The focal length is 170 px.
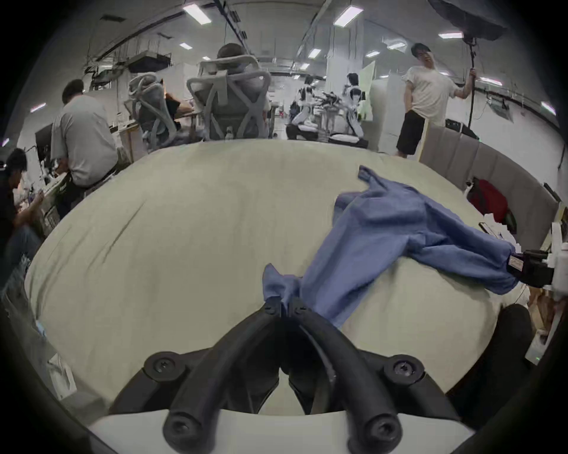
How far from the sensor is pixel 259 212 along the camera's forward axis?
30.7cm

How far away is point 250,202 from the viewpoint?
0.33m

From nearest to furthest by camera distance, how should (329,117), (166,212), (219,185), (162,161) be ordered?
(166,212) → (219,185) → (162,161) → (329,117)

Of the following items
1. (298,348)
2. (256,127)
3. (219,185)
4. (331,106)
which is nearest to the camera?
(298,348)

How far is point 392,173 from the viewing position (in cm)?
59.2

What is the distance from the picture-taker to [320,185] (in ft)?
1.38

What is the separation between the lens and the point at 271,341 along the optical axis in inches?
2.99

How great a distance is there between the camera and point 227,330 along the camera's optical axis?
5.65 inches

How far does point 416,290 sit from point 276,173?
1.402 feet

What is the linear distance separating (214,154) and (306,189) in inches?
19.19

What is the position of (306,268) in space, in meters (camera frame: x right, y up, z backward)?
(0.028, -0.053, -0.213)

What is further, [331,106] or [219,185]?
[331,106]

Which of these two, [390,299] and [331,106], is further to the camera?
[331,106]

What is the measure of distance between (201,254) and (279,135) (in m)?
4.14

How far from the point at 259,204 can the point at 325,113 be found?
3789mm

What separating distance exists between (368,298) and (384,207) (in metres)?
0.16

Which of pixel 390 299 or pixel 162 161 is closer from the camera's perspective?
pixel 390 299

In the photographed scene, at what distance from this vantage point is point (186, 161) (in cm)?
58.0

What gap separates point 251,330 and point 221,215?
256 millimetres

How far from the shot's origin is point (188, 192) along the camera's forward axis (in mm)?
363

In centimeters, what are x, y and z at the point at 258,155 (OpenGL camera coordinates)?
(-10.1, 28.1, -61.6)

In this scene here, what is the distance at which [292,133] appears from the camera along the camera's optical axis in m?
3.21

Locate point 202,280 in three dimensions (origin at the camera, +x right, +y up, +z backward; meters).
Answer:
(-0.102, -0.066, -0.188)
